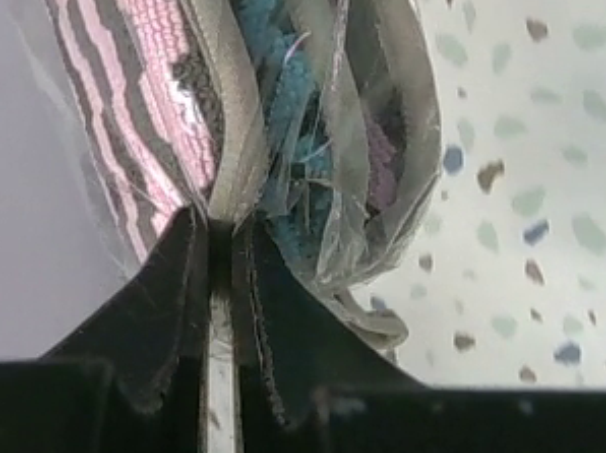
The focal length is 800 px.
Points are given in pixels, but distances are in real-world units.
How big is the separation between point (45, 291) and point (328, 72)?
0.594 metres

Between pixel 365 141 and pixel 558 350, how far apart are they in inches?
10.59

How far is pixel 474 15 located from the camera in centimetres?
36.7

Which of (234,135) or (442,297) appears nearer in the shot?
(234,135)

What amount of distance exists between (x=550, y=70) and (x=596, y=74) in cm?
2.1

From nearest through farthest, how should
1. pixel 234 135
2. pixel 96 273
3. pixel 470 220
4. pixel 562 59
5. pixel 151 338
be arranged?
pixel 151 338 → pixel 234 135 → pixel 562 59 → pixel 470 220 → pixel 96 273

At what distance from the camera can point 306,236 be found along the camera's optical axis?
148 millimetres

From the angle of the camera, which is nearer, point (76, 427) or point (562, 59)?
point (76, 427)

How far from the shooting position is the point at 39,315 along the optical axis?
0.689 metres

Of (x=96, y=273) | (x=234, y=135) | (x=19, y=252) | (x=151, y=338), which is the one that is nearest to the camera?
(x=151, y=338)

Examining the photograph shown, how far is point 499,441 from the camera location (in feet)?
0.111

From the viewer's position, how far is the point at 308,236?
149 millimetres

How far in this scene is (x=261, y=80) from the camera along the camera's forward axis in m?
0.139

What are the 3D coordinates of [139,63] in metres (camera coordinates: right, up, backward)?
(-0.029, 0.028, -0.136)

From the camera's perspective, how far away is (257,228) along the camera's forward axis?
0.135m

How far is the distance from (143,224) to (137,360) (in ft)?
0.244

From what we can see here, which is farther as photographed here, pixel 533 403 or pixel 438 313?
pixel 438 313

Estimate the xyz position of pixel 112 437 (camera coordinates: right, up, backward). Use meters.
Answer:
(-0.010, -0.011, -0.043)

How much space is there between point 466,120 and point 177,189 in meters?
0.270

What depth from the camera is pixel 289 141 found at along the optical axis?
0.466 feet

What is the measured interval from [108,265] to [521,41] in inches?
18.67

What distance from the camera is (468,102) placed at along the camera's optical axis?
15.13 inches

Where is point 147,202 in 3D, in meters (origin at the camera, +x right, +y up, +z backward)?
(-0.030, 0.005, -0.150)
